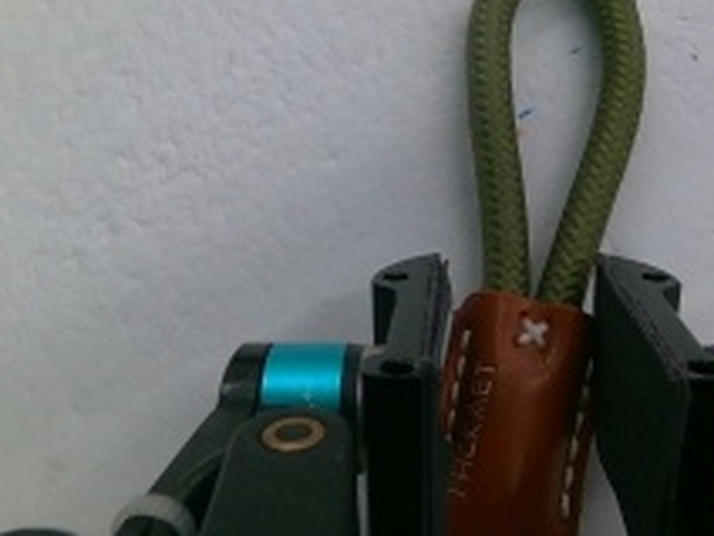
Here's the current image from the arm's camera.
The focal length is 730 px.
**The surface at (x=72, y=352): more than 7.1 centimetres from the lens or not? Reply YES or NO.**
YES

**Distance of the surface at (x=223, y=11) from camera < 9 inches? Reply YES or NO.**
YES

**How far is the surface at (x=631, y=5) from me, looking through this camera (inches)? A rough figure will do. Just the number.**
4

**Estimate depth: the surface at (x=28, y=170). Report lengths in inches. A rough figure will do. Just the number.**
5

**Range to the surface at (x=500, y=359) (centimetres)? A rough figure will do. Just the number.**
9

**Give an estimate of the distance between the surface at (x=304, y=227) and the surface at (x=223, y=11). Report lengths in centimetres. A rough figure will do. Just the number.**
4

